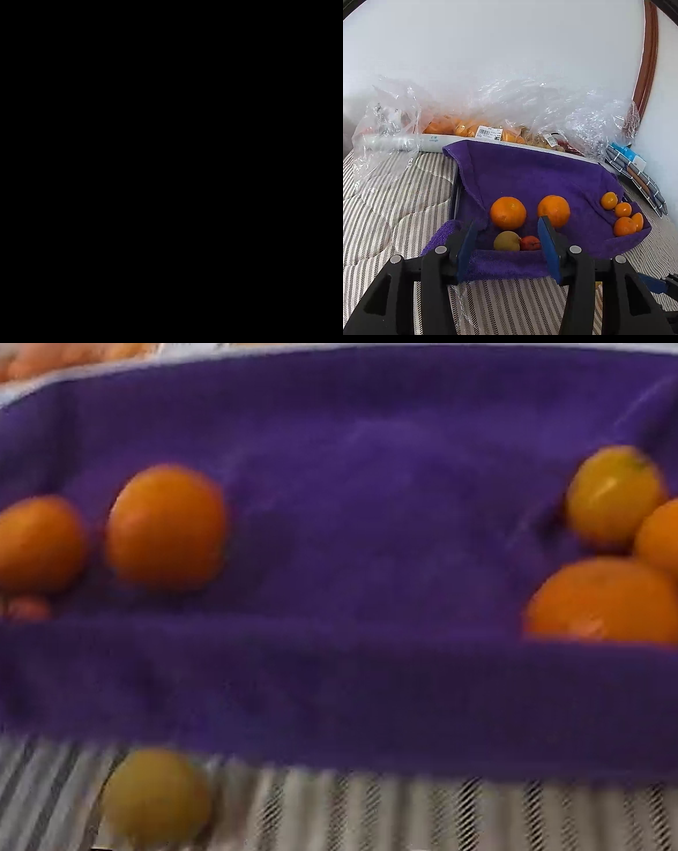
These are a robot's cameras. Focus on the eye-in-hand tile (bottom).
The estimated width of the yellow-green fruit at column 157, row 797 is 2.8 cm.
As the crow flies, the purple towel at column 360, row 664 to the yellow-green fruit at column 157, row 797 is 5.5 cm.
